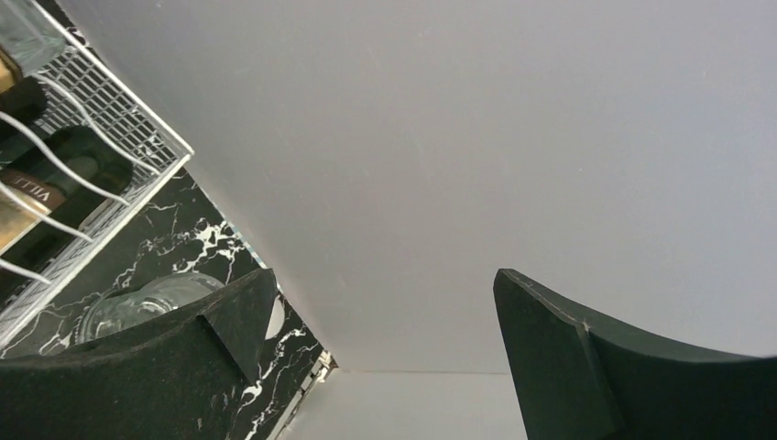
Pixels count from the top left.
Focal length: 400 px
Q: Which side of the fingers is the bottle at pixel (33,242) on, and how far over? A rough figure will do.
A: Close to 285 mm to the left.
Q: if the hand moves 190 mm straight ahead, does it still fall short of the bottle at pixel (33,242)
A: No.
